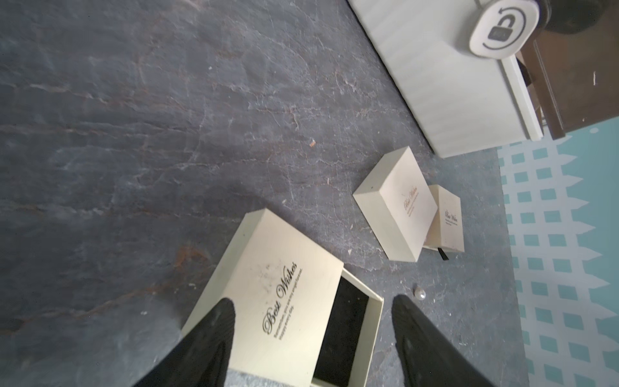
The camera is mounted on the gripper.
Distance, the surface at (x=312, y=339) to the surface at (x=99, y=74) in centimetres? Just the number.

20.1

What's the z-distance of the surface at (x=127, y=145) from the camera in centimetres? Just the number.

12.9

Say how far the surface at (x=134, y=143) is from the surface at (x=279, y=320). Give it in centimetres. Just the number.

13.3

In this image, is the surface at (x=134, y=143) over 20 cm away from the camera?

no

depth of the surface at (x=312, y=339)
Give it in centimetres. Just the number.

14.4

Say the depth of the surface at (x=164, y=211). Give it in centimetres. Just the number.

13.4

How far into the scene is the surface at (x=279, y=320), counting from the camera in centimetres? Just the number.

13.0

